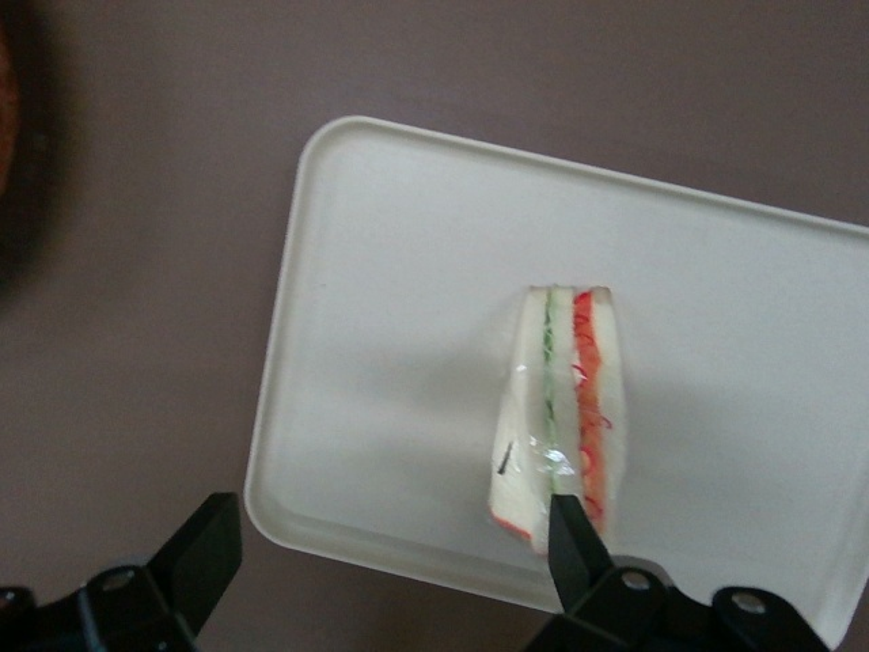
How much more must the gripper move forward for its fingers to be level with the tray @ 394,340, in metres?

0.158 m or so.

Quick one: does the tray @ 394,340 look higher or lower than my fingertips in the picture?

In the picture, the tray @ 394,340 appears higher than the fingertips.

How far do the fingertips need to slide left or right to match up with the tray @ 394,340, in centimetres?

It's 1.3 cm to the left.

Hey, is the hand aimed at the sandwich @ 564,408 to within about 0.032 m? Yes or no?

No

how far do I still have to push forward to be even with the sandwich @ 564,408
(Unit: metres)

0.099 m forward.

